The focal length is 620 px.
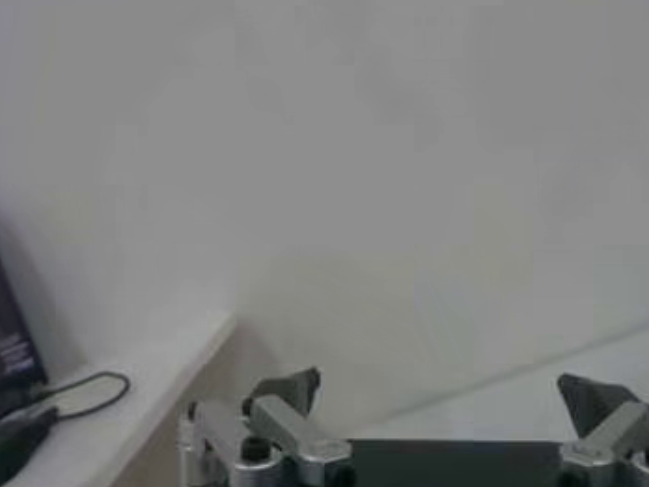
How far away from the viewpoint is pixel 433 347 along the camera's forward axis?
750 millimetres

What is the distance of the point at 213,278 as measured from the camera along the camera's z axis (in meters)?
0.78

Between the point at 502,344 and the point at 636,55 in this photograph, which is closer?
the point at 636,55

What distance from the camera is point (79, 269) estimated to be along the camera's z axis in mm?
814

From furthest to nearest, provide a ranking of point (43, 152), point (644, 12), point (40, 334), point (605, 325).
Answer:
point (40, 334) → point (43, 152) → point (605, 325) → point (644, 12)

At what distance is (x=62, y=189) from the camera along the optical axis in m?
0.79

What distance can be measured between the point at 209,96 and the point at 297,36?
0.402ft

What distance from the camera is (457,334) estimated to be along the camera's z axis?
740 millimetres

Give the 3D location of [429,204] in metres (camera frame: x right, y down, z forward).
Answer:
(0.124, -0.046, 0.706)

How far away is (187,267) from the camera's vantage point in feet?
2.58

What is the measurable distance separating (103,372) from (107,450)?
236mm

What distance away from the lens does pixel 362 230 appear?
28.73 inches

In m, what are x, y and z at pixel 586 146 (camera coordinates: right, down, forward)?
(0.295, -0.109, 0.653)

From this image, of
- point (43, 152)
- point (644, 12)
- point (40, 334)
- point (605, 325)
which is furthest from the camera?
point (40, 334)

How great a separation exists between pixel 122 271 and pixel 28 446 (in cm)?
25.9

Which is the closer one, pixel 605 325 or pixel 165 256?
pixel 605 325

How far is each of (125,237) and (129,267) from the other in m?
0.04

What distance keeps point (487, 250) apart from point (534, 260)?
5.6 centimetres

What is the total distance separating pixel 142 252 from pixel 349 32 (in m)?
0.37

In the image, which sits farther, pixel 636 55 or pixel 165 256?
pixel 165 256

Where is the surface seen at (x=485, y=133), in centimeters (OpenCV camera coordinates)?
(18.3, -12.4, 67.2)

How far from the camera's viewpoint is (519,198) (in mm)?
683

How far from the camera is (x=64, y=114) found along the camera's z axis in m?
0.76
